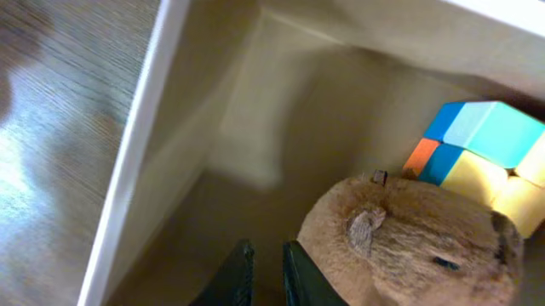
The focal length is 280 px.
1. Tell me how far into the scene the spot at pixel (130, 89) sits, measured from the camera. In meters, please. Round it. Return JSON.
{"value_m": 0.20}
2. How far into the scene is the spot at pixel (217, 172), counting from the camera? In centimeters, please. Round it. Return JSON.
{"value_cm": 20}
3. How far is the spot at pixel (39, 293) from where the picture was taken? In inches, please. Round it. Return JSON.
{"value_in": 10}
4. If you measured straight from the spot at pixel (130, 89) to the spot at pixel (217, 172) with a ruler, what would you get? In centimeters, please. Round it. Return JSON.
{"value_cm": 9}
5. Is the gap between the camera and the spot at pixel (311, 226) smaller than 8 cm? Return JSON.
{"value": false}
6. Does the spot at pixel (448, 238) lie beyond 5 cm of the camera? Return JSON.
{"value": true}
